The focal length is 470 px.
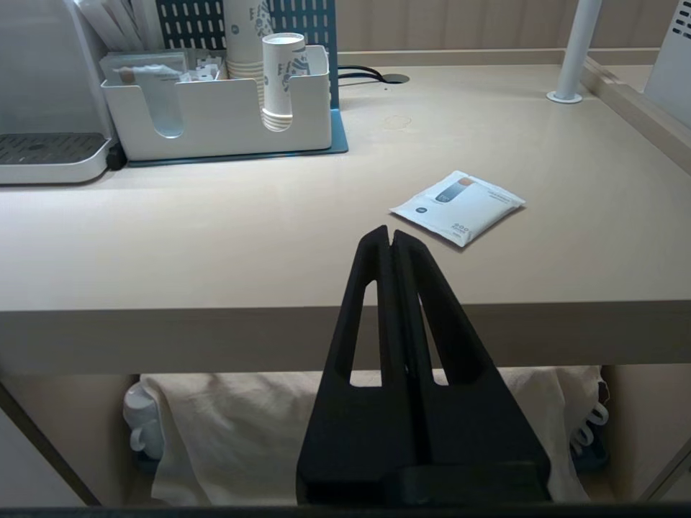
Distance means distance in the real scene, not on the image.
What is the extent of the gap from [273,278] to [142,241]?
16.0 centimetres

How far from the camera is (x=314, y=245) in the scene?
0.48 metres

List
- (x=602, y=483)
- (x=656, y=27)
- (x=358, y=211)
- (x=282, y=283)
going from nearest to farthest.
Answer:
(x=282, y=283) → (x=358, y=211) → (x=602, y=483) → (x=656, y=27)

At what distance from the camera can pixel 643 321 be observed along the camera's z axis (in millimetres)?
427

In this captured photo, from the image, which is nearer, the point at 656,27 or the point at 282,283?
the point at 282,283

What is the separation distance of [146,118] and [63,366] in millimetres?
316

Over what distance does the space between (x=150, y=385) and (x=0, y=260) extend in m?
0.32

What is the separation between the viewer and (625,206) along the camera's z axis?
52.8cm

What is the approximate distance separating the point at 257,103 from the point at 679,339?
54.1 cm

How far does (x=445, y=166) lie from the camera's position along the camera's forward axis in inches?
23.99

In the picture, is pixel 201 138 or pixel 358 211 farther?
pixel 201 138

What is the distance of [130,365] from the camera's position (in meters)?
0.47

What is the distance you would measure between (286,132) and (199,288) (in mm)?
279

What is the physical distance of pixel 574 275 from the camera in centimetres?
43.7

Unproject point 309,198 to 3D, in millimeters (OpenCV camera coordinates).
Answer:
(-43, -71, 553)

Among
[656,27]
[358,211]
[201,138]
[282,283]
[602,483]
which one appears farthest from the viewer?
[656,27]

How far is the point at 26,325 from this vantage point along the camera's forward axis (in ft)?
1.41

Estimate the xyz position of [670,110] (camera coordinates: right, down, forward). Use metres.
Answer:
(0.473, -0.217, 0.673)

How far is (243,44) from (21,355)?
0.45 m

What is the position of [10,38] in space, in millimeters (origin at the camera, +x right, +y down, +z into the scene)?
(-411, -271, 576)

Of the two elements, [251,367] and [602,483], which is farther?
[602,483]

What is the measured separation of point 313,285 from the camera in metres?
0.43

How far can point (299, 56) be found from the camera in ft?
1.93
